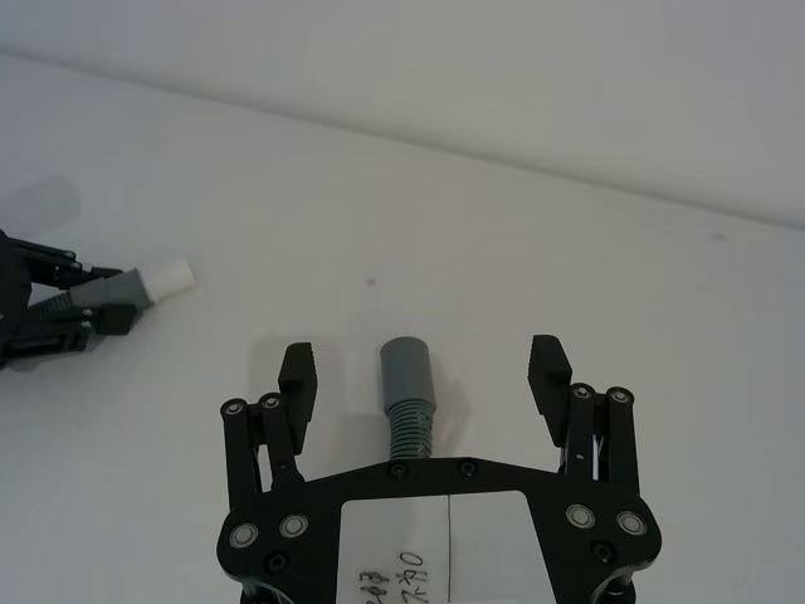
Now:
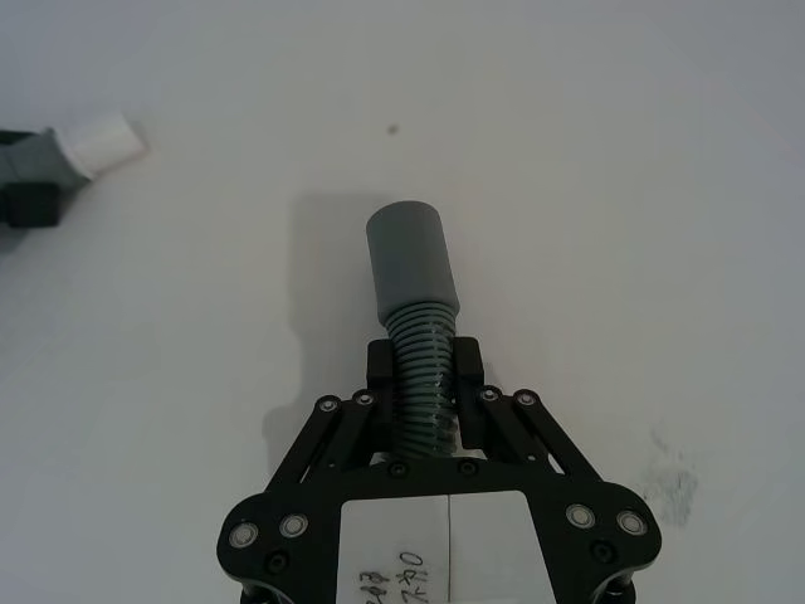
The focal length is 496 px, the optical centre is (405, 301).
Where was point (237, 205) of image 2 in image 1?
[255, 330]
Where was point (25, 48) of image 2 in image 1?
[120, 216]
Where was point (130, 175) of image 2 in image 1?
[183, 304]
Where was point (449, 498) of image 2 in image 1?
on the gripper
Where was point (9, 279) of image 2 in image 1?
[89, 366]
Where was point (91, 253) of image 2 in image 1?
[150, 353]
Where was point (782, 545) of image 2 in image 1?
hidden
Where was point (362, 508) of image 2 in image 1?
on the gripper
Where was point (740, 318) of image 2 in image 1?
hidden
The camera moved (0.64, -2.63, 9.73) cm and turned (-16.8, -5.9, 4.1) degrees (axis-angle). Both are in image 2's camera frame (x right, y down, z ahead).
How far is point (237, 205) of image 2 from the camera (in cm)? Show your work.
In image 1: (255, 330)
Lens distortion: small
Corrected for the turn = (255, 330) rotated by (16.8, 5.9, -4.1) degrees = (304, 192)
Parallax in x = 304 - 237 = 67 px
Pixels from centre = 304 - 405 = -101 px
Depth = (focal length · move right - pixels from centre · move ahead) / parallax = (496 · 0.64 - (-101) · 9.73) / 67 = (317.44 - (-982.73)) / 67 = 1300.17 / 67 = 19.4 cm
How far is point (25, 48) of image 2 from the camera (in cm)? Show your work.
In image 1: (120, 216)
Lens distortion: small
Corrected for the turn = (120, 216) rotated by (16.8, 5.9, -4.1) degrees = (152, 84)
Parallax in x = 152 - 25 = 127 px
Pixels from centre = 152 - 405 = -253 px
Depth = (focal length · move right - pixels from centre · move ahead) / parallax = (496 · 0.64 - (-253) · 9.73) / 127 = (317.44 - (-2461.69)) / 127 = 2779.13 / 127 = 21.9 cm
